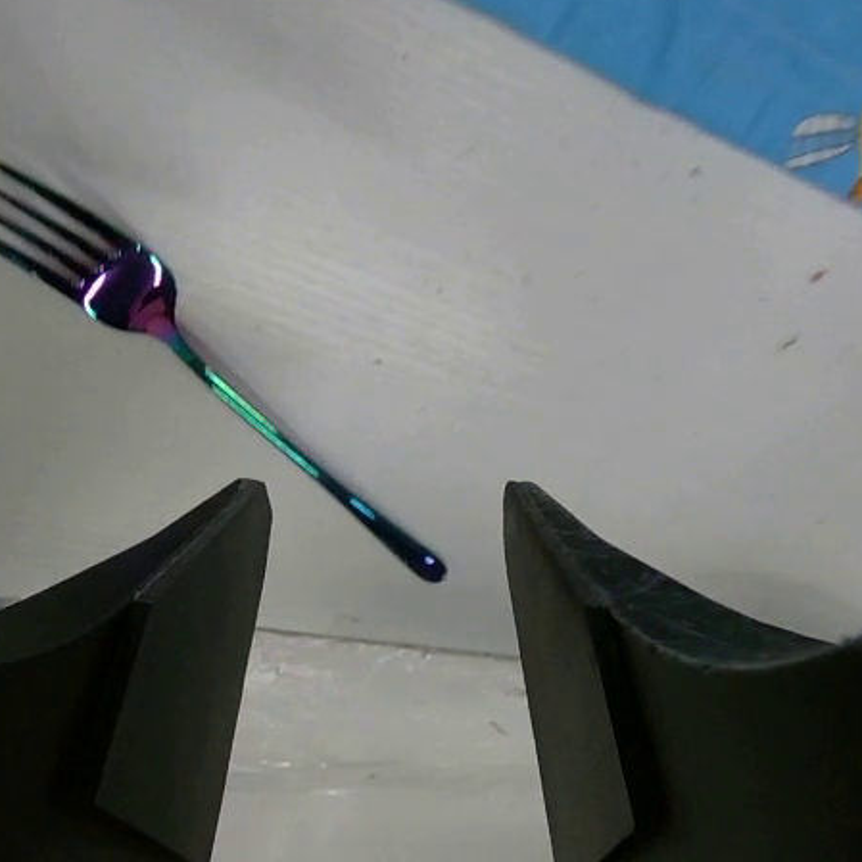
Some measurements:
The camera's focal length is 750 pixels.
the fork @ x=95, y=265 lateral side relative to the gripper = left
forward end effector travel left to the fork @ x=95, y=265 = 7 centimetres
